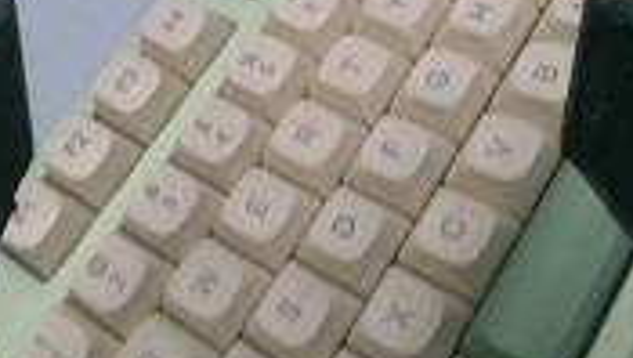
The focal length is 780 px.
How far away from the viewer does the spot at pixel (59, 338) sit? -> 16.0 cm
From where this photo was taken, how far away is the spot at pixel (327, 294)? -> 15.2 cm
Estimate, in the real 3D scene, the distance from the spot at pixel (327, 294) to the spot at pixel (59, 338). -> 5.6 cm
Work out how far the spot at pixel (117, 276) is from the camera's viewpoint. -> 16.3 cm
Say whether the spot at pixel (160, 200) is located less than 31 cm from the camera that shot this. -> yes
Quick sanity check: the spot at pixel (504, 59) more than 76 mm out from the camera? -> yes
